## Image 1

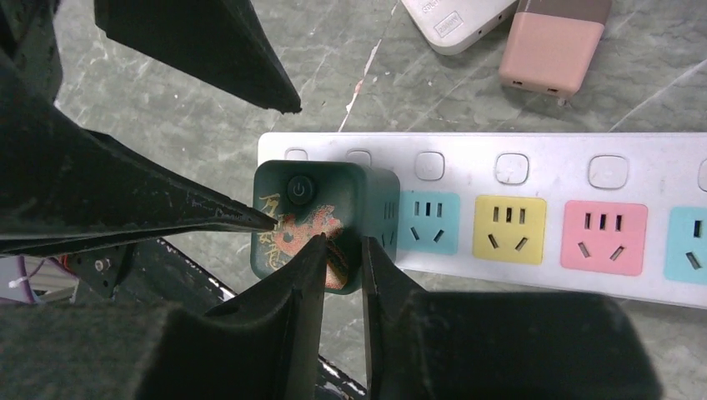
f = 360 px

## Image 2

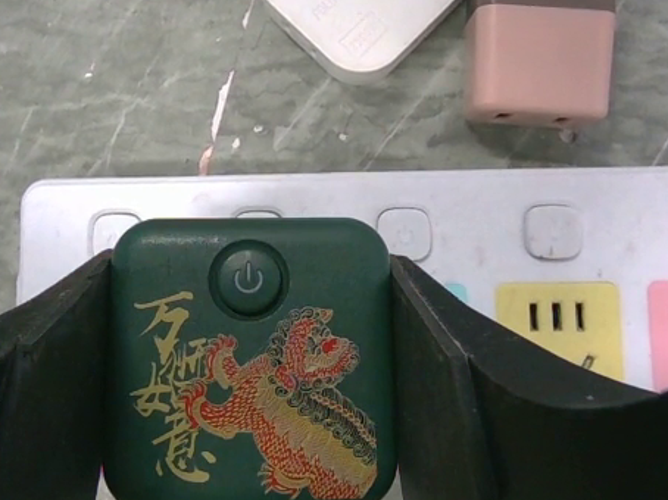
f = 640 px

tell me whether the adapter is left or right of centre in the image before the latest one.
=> right
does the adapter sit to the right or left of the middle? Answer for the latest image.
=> right
